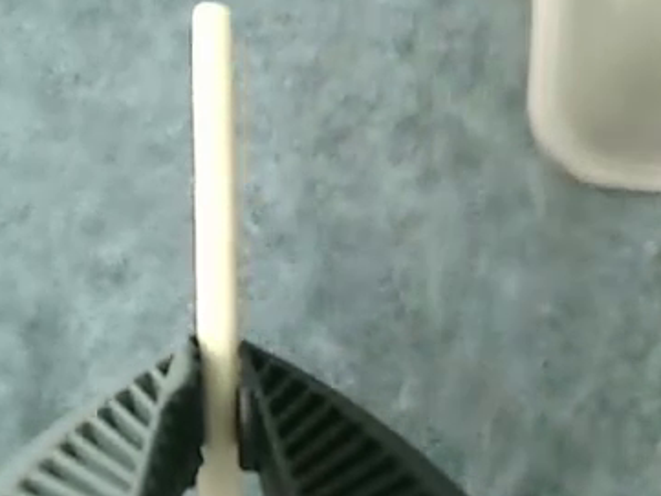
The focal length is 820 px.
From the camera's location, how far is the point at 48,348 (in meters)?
0.166

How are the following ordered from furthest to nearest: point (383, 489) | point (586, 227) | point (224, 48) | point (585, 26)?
point (586, 227)
point (585, 26)
point (224, 48)
point (383, 489)

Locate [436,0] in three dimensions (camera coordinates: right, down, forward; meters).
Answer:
(0.025, -0.058, 0.194)

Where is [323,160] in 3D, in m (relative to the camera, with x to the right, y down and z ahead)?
(-0.002, -0.019, 0.180)

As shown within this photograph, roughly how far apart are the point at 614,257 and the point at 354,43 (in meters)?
0.074

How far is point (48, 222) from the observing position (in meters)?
0.174

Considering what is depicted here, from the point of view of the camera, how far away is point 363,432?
10.4cm

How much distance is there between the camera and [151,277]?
0.562 ft

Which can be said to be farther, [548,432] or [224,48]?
[548,432]

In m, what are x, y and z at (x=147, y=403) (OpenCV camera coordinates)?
(-0.024, 0.020, 0.108)

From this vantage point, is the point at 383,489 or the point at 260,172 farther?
the point at 260,172

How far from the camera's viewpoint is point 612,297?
173 millimetres

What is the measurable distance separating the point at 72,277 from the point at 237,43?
6.5 centimetres

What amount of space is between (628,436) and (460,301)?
0.041 m

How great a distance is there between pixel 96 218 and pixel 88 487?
9.2 centimetres

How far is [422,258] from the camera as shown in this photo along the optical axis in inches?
6.86

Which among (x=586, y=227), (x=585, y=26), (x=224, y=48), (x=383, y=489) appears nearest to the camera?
(x=383, y=489)

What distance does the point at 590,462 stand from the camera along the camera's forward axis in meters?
0.162

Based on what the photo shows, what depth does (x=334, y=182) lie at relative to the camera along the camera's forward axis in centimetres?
17.9

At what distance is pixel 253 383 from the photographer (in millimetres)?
116

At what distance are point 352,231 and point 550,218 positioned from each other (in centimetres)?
4.2

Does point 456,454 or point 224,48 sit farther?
point 456,454

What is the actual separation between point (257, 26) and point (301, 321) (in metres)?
0.070
